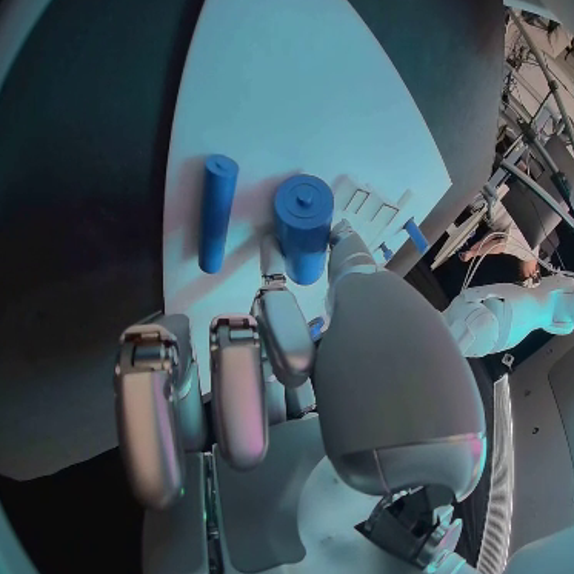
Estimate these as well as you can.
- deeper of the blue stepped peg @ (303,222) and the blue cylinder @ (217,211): blue stepped peg
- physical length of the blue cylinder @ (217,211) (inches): 2.0
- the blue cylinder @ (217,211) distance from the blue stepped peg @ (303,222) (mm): 43
